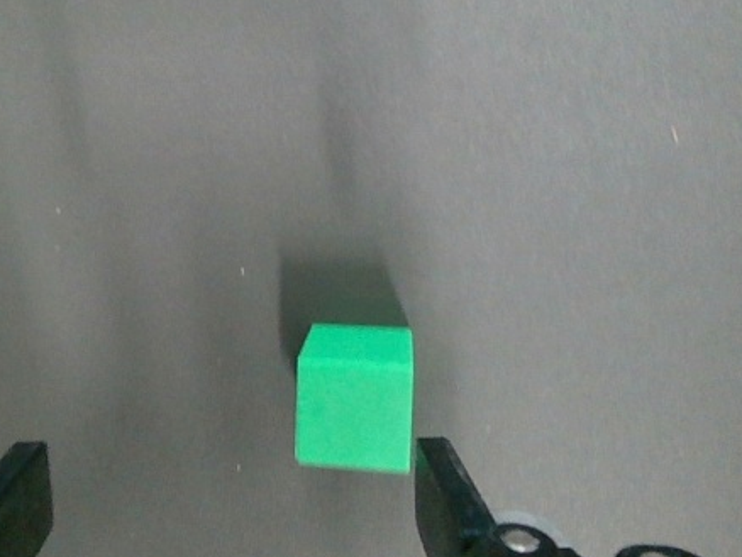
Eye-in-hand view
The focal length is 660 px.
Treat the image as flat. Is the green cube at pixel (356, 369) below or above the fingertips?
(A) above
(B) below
A
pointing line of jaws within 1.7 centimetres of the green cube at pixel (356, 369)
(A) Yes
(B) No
B
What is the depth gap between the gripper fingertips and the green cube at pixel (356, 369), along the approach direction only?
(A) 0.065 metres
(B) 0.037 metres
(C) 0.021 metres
B
